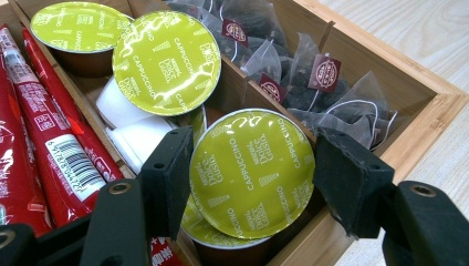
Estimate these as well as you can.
Measured across, the round green-lidded cappuccino capsule located at (251, 173) comes to 4.7 centimetres.
Measured from the camera, the open wooden box located at (437, 100) is 11.7 centimetres away.
A straight line from the round green-lidded cappuccino capsule located at (251, 173) to the open wooden box located at (437, 100) would be 10.3 centimetres long.
